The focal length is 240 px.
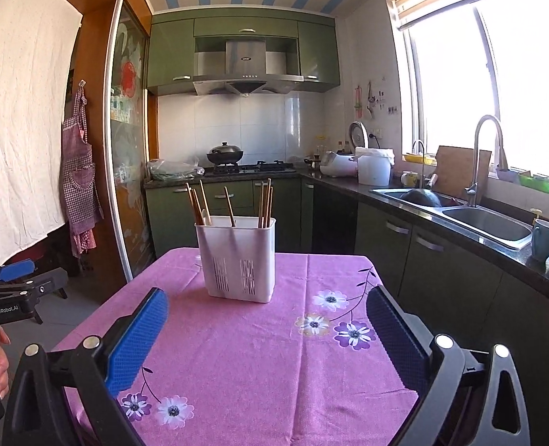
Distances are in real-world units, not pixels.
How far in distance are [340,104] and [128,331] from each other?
7.960 feet

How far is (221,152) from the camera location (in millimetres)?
1940

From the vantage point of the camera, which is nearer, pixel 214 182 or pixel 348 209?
pixel 348 209

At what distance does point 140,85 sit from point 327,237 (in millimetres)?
1913

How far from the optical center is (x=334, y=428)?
20.3 centimetres

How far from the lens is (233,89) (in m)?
1.954

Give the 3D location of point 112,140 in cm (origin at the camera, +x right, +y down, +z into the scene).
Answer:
(-97.9, -50.3, 118.2)

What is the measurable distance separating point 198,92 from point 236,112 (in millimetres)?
440

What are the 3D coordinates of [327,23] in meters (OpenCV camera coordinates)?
(0.540, -1.954, 1.761)

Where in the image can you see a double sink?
[477, 220]

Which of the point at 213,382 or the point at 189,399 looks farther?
the point at 213,382

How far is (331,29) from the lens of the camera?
5.876ft

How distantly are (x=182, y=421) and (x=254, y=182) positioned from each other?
71.13 inches

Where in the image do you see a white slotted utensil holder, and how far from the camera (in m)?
(238, 257), 0.434 m

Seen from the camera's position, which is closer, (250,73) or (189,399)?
(189,399)

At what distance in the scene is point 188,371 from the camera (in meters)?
0.289

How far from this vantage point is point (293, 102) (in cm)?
233.3

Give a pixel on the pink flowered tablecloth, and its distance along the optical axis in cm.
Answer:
[267,358], 32.3 cm

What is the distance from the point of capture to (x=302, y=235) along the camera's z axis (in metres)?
2.079

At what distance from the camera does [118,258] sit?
4.222ft
